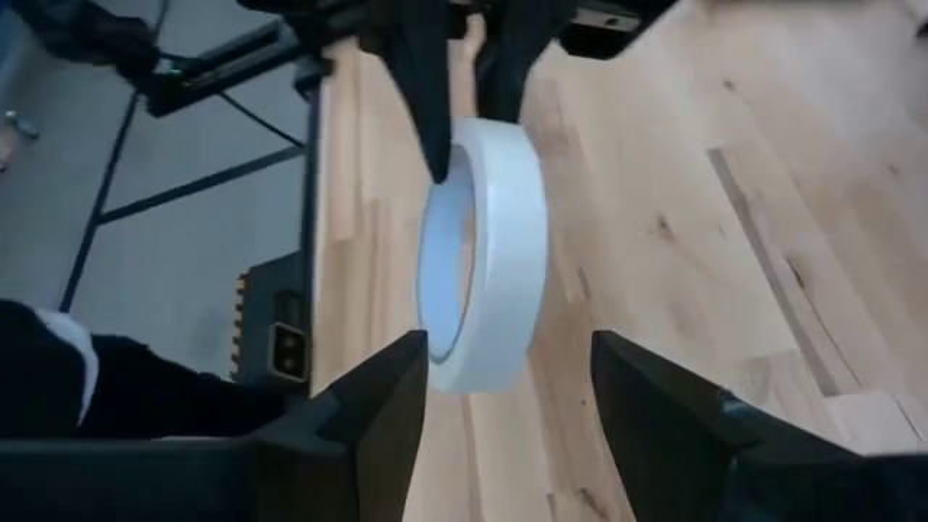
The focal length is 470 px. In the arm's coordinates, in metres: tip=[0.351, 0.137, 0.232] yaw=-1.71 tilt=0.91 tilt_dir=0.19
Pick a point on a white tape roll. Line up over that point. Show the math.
White tape roll: at (479, 340)
Going straight down, the gripper lands at: (622, 449)
Offset right in the picture ≈ -0.018 m
Offset up in the picture ≈ 0.012 m
Picture right, in the arm's axes = (cos(yaw), sin(yaw)) = (cos(-1.71), sin(-1.71)) = (-0.139, -0.990)
Picture up, in the arm's axes = (-sin(yaw), cos(yaw)) = (0.990, -0.139)
Move = offset right × picture right + offset up × picture up = -0.018 × (-0.139, -0.990) + 0.012 × (0.990, -0.139) = (0.014, 0.016) m
New position = tip + move = (0.351, 0.137) + (0.014, 0.016) = (0.365, 0.153) m
Distance to move = √(0.014² + 0.016²) = 0.021 m
Lined up already (within 0.02 m)? 0.021 ≥ 0.02, so no
